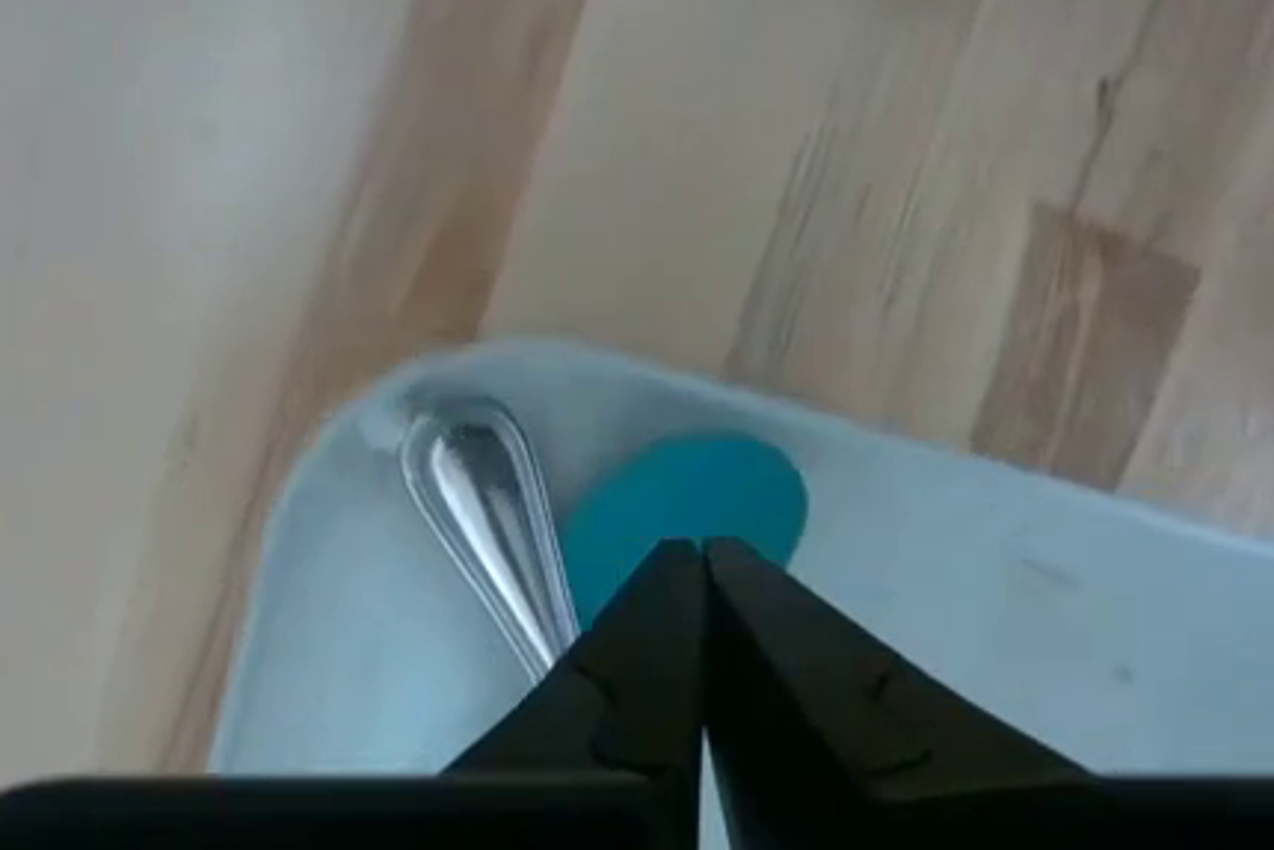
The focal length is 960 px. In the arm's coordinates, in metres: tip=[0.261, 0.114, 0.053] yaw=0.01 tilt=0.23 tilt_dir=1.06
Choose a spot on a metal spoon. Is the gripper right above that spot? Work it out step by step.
Metal spoon: pixel (499, 516)
Going straight down, the gripper lands at: (637, 467)
Error right in the picture ≈ -0.024 m
Error up in the picture ≈ -0.008 m
Picture right, in the arm's axes = (cos(yaw), sin(yaw)) = (cos(0.01), sin(0.01)) = (1.000, 0.010)
Picture up, in the arm's axes = (-sin(yaw), cos(yaw)) = (-0.010, 1.000)
Move = error right × picture right + error up × picture up = -0.024 × (1.000, 0.010) + (-0.008) × (-0.010, 1.000) = (-0.024, -0.008) m
Target = tip + move = (0.261, 0.114) + (-0.024, -0.008) = (0.237, 0.106) m
Distance to move = √((-0.024)² + (-0.008)²) = 0.025 m
Lined up (within 0.02 m)? 0.025 ≥ 0.02, so no
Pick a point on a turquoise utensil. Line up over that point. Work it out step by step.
Turquoise utensil: pixel (685, 513)
Going straight down, the gripper lands at: (637, 467)
Error right in the picture ≈ 0.010 m
Error up in the picture ≈ -0.009 m
Picture right, in the arm's axes = (cos(yaw), sin(yaw)) = (cos(0.01), sin(0.01)) = (1.000, 0.010)
Picture up, in the arm's axes = (-sin(yaw), cos(yaw)) = (-0.010, 1.000)
Move = error right × picture right + error up × picture up = 0.010 × (1.000, 0.010) + (-0.009) × (-0.010, 1.000) = (0.010, -0.009) m
Target = tip + move = (0.261, 0.114) + (0.010, -0.009) = (0.271, 0.105) m
Distance to move = √(0.010² + (-0.009)²) = 0.013 m
Lined up to begin with (within 0.02 m)? 0.013 < 0.02, so yes
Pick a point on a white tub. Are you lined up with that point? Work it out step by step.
White tub: pixel (1210, 647)
Going straight down, the gripper lands at: (637, 467)
Error right in the picture ≈ 0.127 m
Error up in the picture ≈ -0.045 m
Picture right, in the arm's axes = (cos(yaw), sin(yaw)) = (cos(0.01), sin(0.01)) = (1.000, 0.010)
Picture up, in the arm's axes = (-sin(yaw), cos(yaw)) = (-0.010, 1.000)
Move = error right × picture right + error up × picture up = 0.127 × (1.000, 0.010) + (-0.045) × (-0.010, 1.000) = (0.127, -0.044) m
Target = tip + move = (0.261, 0.114) + (0.127, -0.044) = (0.388, 0.070) m
Distance to move = √(0.127² + (-0.044)²) = 0.134 m
Lined up (within 0.02 m)? 0.134 ≥ 0.02, so no
